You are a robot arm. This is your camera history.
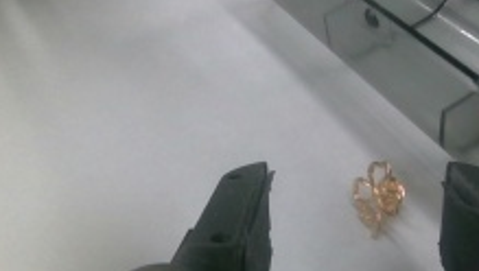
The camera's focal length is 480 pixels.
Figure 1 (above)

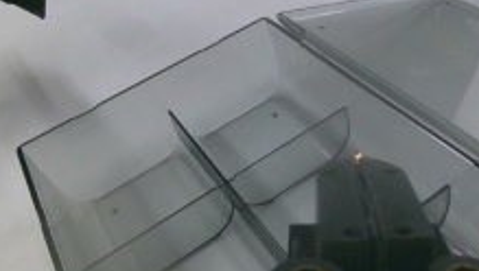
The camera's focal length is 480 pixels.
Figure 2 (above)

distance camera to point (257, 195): 19.6 cm.
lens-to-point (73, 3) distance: 42.3 cm.
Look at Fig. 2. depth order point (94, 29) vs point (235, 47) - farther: Point (94, 29).
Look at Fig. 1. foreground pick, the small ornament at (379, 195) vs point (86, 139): The small ornament at (379, 195).
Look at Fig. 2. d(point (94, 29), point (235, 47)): 18.4 cm.
